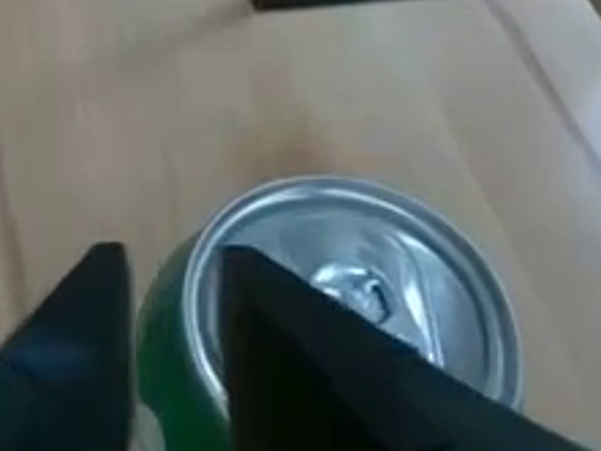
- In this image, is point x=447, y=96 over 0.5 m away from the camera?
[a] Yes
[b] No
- b
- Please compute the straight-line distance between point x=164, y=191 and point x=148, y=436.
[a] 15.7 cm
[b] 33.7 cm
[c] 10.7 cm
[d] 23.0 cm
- a
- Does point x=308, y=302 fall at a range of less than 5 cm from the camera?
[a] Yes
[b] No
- b
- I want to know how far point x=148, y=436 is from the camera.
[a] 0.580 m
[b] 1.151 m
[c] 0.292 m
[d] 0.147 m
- d
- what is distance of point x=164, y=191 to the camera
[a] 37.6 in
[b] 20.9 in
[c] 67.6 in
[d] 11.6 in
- d
